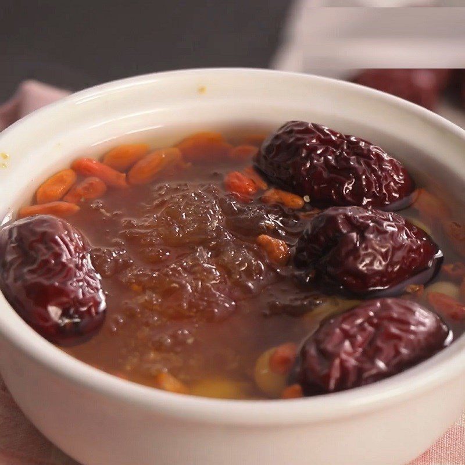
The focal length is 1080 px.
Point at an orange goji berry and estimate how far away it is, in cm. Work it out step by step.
Location: (49, 209)
Edge pixels: (18, 211), (78, 207)
Apparent size = √((78 - 18)² + (211 - 207)²) = 60 px
Real size ≈ 1.4 cm
Depth = focal length · real size / apparent size = 1080 · 1.4 / 60 = 25.2 cm
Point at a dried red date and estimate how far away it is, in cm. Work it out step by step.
Location: (333, 167)
Edge pixels: (261, 147), (412, 189)
Apparent size = √((412 - 261)² + (189 - 147)²) = 157 px
Real size ≈ 3.8 cm
Depth = focal length · real size / apparent size = 1080 · 3.8 / 157 = 26.1 cm
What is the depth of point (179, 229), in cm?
24.9
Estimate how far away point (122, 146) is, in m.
0.278
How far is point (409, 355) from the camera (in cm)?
21.2
